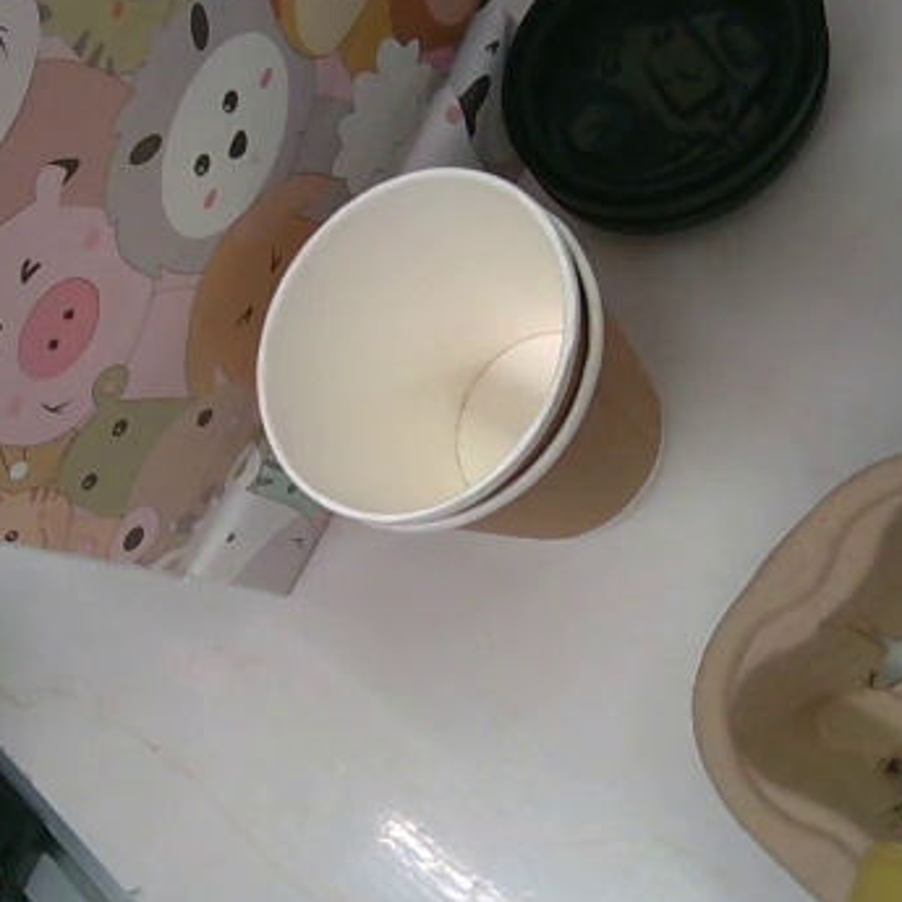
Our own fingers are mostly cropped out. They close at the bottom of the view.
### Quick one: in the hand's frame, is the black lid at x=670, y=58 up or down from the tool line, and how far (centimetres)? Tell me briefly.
It's 6.0cm up.

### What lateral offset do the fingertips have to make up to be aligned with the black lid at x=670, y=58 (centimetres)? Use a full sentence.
With respect to the gripper tips, the lateral displacement of the black lid at x=670, y=58 is 10.1cm to the right.

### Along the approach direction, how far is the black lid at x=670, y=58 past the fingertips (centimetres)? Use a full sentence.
In the gripper's forward direction, the gap from the tips to the black lid at x=670, y=58 measures 27.3cm.

